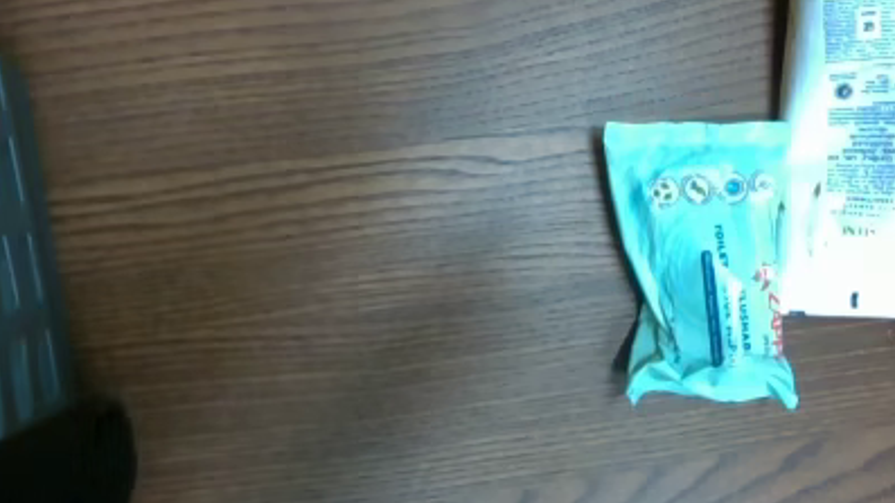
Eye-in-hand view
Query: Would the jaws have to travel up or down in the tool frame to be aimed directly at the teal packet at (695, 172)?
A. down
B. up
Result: A
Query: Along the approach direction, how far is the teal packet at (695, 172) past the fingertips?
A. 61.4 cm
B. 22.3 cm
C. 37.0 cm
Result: B
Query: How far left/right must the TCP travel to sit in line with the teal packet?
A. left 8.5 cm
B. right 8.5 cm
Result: B
